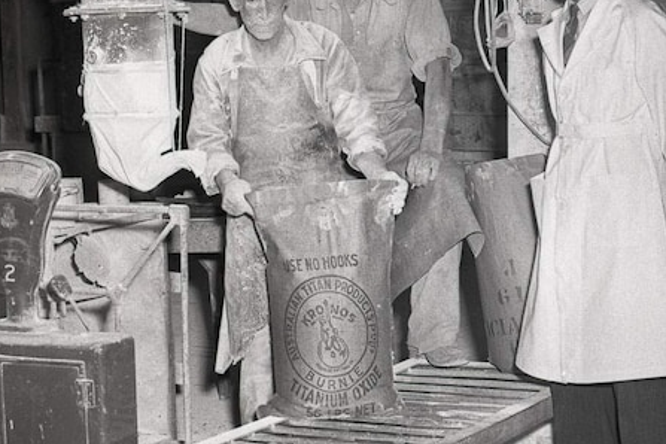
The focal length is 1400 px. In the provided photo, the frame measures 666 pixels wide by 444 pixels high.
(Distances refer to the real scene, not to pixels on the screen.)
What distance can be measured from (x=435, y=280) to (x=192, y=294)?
12.3ft

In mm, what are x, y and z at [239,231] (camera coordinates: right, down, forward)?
(-311, 32, 4635)

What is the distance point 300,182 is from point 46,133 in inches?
311

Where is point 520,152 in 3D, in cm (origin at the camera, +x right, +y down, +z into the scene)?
(68, -25, 510)

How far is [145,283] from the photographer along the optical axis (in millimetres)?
4865

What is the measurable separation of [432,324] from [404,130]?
720 millimetres

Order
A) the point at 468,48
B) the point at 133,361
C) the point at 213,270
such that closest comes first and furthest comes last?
the point at 133,361 → the point at 213,270 → the point at 468,48

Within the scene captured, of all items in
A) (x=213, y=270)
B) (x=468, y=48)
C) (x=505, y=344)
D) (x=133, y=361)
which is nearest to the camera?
(x=133, y=361)

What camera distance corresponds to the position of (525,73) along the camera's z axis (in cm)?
504

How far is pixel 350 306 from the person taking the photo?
4197mm

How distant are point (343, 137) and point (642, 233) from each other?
44.4 inches

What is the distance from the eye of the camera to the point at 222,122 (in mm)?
4731

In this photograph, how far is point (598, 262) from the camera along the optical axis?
13.6 feet

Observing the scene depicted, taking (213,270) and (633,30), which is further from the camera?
(213,270)

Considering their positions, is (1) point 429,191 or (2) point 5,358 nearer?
(2) point 5,358

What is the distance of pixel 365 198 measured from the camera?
4159 mm

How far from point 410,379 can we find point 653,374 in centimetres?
97

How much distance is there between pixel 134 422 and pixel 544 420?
4.50 ft

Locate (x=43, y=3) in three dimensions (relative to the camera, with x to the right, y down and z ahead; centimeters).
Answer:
(-322, -243, 1546)

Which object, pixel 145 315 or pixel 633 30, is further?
pixel 145 315

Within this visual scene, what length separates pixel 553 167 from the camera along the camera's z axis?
168 inches

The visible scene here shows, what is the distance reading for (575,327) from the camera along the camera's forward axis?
4225 mm

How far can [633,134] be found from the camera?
4127mm
